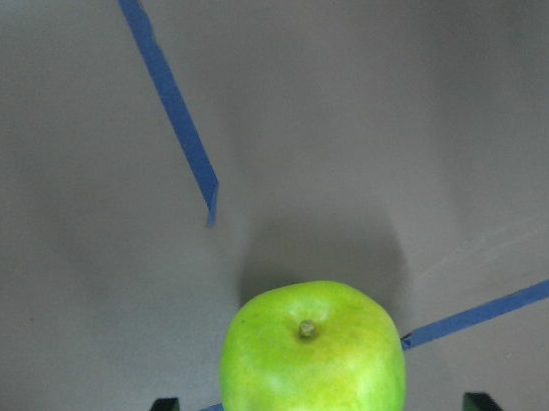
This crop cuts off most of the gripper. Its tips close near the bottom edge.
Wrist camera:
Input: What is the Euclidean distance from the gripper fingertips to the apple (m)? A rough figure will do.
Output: 0.02 m
